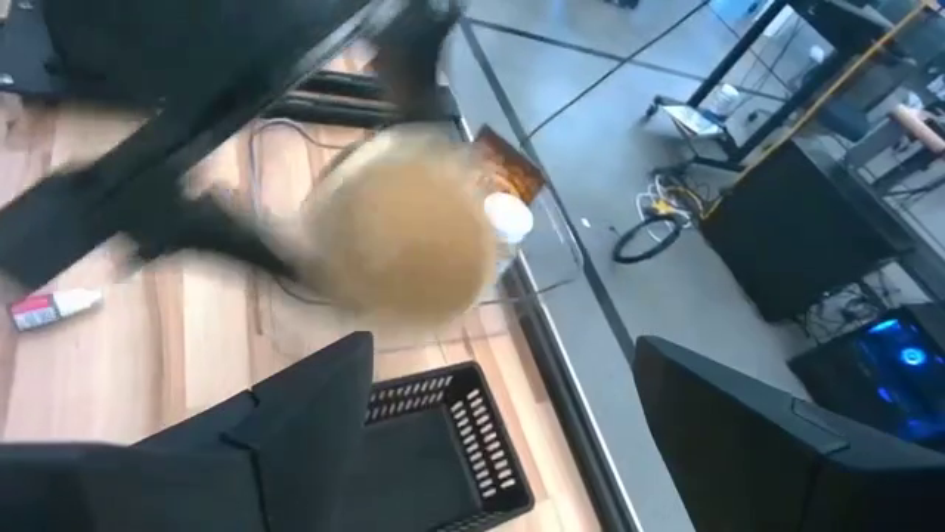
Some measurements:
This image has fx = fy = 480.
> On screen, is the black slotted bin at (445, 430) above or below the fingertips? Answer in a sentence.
In the picture, the black slotted bin at (445, 430) is below the fingertips.
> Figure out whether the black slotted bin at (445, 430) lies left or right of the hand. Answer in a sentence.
With respect to the fingers, the black slotted bin at (445, 430) is located on the left.
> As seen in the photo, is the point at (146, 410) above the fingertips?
No.
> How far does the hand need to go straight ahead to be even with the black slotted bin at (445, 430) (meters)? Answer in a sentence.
Along the tool axis, the black slotted bin at (445, 430) sits beyond the tool tip by 0.220 meters.
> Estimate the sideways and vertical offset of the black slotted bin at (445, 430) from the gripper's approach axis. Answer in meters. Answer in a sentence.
To center the black slotted bin at (445, 430) on the tool axis, the gripper moves 0.031 meters to the left and 0.203 meters down.
